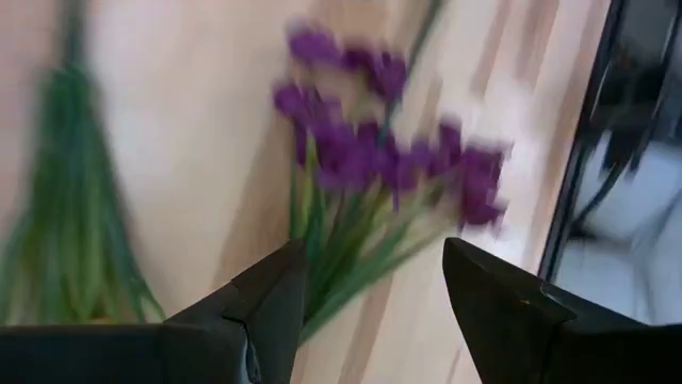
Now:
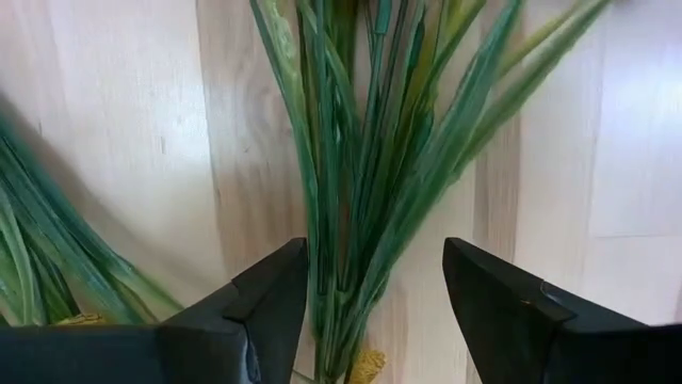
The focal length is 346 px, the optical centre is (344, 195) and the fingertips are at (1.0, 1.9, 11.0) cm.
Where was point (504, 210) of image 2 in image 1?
[373, 325]
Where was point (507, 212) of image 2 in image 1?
[374, 326]
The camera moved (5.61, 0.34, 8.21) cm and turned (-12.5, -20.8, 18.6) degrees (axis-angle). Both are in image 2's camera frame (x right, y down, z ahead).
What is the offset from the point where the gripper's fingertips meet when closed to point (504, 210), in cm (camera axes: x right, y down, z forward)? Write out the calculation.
In image 1: (373, 325)
Lens distortion: small
Without the rotation = (373, 325) rotated by (12.5, 20.8, -18.6) degrees = (535, 217)
Disparity in x = 535 − 504 = 31 px
Pixels from centre = 535 − 344 = 191 px
Depth = (focal length × move right − pixels from centre × move ahead) ÷ disparity = (346 × 5.61 − 191 × 8.21) ÷ 31 = (1941.06 − 1568.11) ÷ 31 = 372.95 ÷ 31 = 12.0 cm
Right of the camera = (x − centre x) × depth ÷ focal length = (504 − 344) × 12.0 ÷ 346 = 5.5 cm
Down from the camera = (y − centre y) × depth ÷ focal length = (210 − 195) × 12.0 ÷ 346 = 0.5 cm
Offset = (right, down, depth) − fingertips = (5.5, 0.5, 12.0) − (1.0, 1.9, 11.0) = (4.5, -1.4, 1.0) cm
Between the fingers? maybe
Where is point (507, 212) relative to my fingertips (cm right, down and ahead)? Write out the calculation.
In image 1: (374, 326)
Lens distortion: small
Without the rotation = (374, 326) rotated by (12.5, 20.8, -18.6) degrees = (536, 218)
Disparity in x = 536 − 507 = 29 px
Pixels from centre = 536 − 344 = 192 px
Depth = (focal length × move right − pixels from centre × move ahead) ÷ disparity = (346 × 5.61 − 192 × 8.21) ÷ 29 = (1941.06 − 1576.32) ÷ 29 = 364.74 ÷ 29 = 12.6 cm
Right of the camera = (x − centre x) × depth ÷ focal length = (507 − 344) × 12.6 ÷ 346 = 5.9 cm
Down from the camera = (y − centre y) × depth ÷ focal length = (212 − 195) × 12.6 ÷ 346 = 0.6 cm
Offset = (right, down, depth) − fingertips = (5.9, 0.6, 12.6) − (1.0, 1.9, 11.0) = (4.9, -1.3, 1.6) cm
Between the fingers? no
